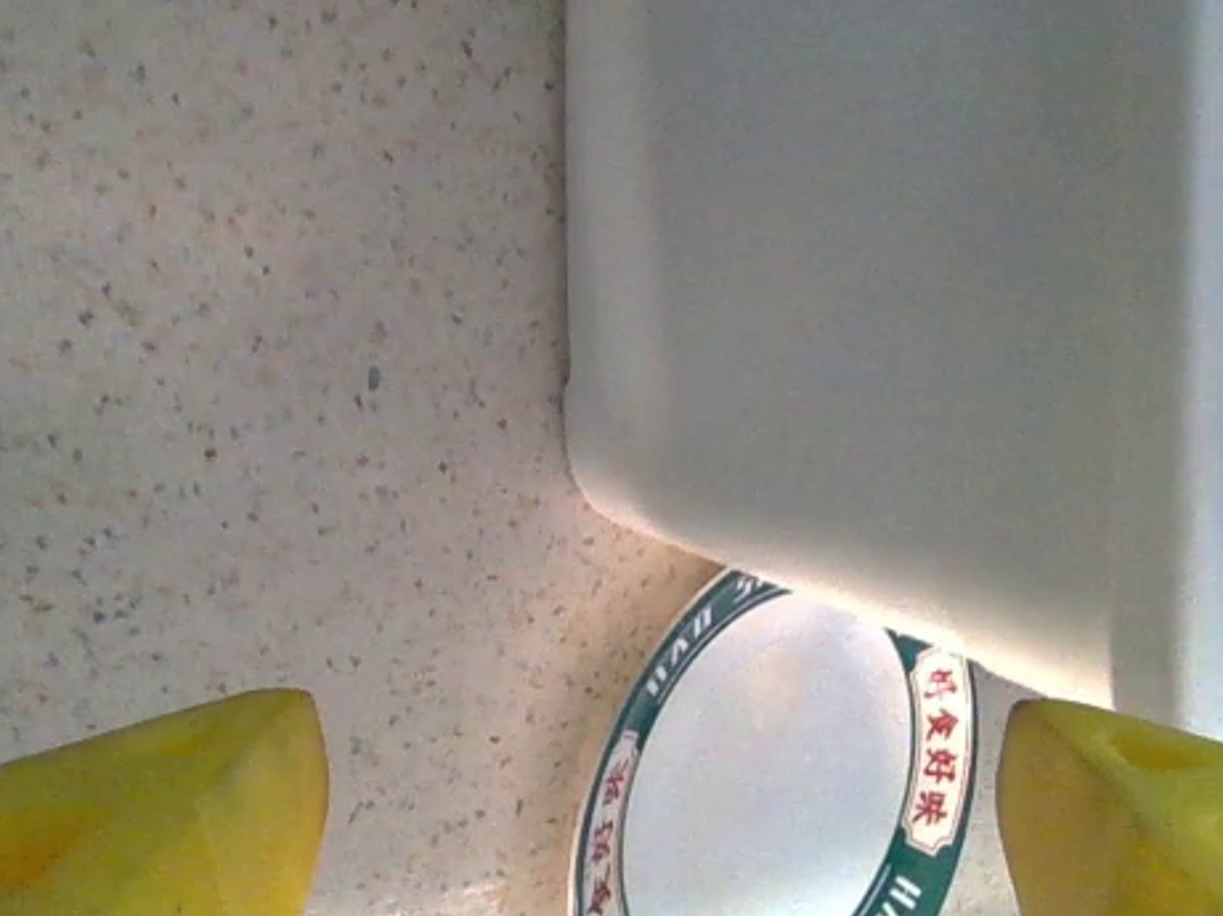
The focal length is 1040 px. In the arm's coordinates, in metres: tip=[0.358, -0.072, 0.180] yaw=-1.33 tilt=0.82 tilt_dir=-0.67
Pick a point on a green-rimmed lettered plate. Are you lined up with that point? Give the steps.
Green-rimmed lettered plate: at (778, 827)
Spot straight below the gripper: (168, 525)
Error right in the picture ≈ 0.187 m
Error up in the picture ≈ -0.117 m
Picture right, in the arm's axes = (cos(yaw), sin(yaw)) = (cos(-1.33), sin(-1.33)) = (0.238, -0.971)
Picture up, in the arm's axes = (-sin(yaw), cos(yaw)) = (0.971, 0.238)
Move = error right × picture right + error up × picture up = 0.187 × (0.238, -0.971) + (-0.117) × (0.971, 0.238) = (-0.069, -0.209) m
Target = tip + move = (0.358, -0.072) + (-0.069, -0.209) = (0.289, -0.281) m
Distance to move = √((-0.069)² + (-0.209)²) = 0.220 m
Lined up (within 0.02 m)? 0.220 ≥ 0.02, so no
